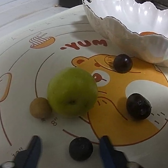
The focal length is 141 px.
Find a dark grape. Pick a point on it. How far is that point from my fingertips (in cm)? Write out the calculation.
Where the fingertips would meet: pixel (69, 139), depth ≈ 13.1 cm
Dark grape: pixel (80, 149), depth ≈ 11.5 cm
Forward = object depth - fingertip depth = 11.5 - 13.1 = -1.6 cm
Right of the fingertips ≈ 0.9 cm
Down from the fingertips ≈ 0.5 cm
Total distance = sqrt(forward^2 + right^2 + down^2) = sqrt((-1.6)^2 + 0.9^2 + 0.5^2) = 1.9 cm
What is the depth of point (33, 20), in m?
0.34
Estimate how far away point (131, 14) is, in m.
0.29
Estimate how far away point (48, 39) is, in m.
0.26
